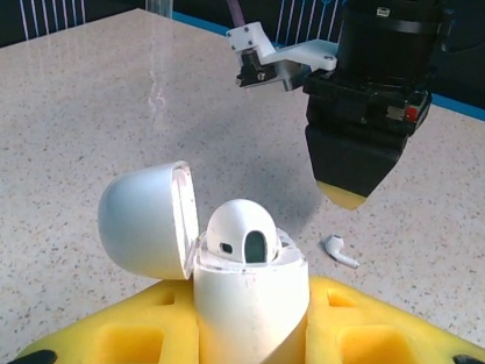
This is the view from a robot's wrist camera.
Would the white earbud seen at 333,243 need a longer hook than the lid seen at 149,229 to pull it in to the camera?
yes
Copying the photo's arrangement of the white earbud seen at 333,243 and the lid onto a shelf, which side would the white earbud seen at 333,243 occupy, right or left?
right
Considering only the lid and the white earbud seen at 333,243, is the lid in the background or the foreground?
the foreground
If the arm must approach the white earbud seen at 333,243 from the side without crossing over the lid in the image, should it come from the right or left?
right
